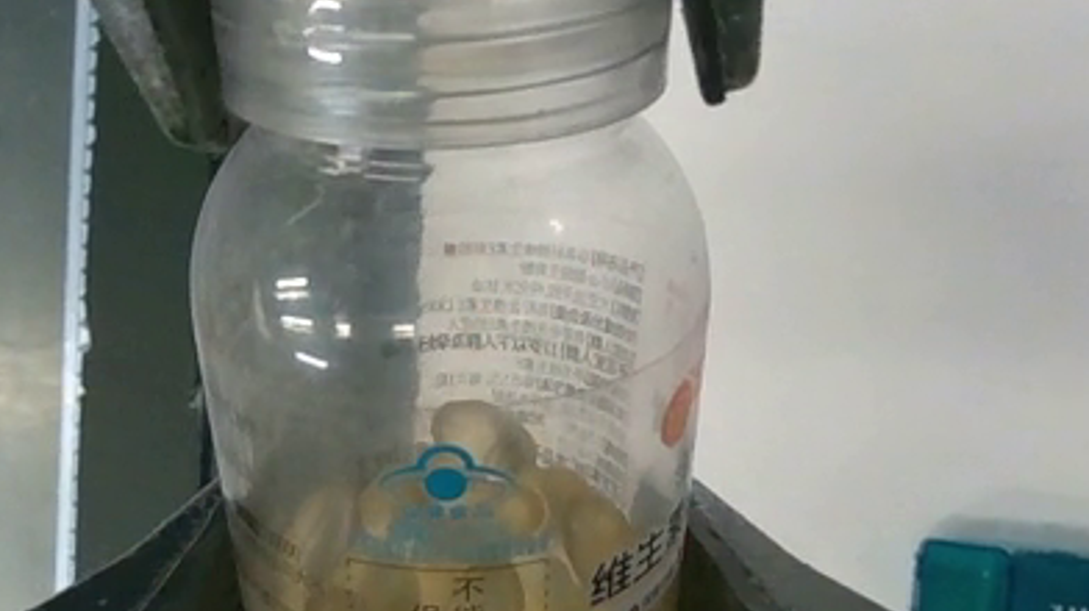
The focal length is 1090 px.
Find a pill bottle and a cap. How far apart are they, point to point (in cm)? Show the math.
Pill bottle: at (451, 259), depth ≈ 9.0 cm
Cap: at (401, 15), depth ≈ 8.0 cm
Offset across the image ≈ 1.7 cm
Depth offset = 9.0 - 8.0 = 1.0 cm
Total distance = √(offset across the image² + depth offset²) = √(1.7² + 1.0²) = 2.0 cm
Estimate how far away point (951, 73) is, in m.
0.38
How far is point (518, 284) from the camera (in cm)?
9.1
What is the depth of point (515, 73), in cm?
8.3
